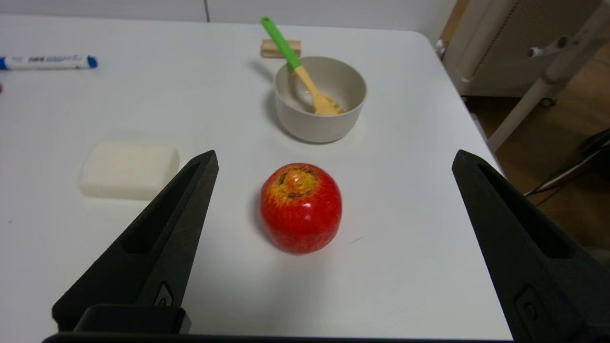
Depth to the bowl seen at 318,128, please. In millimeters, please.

361 millimetres

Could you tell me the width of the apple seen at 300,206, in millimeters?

72 millimetres

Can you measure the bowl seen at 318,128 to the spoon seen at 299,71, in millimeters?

86 millimetres

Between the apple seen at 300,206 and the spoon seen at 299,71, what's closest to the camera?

the apple

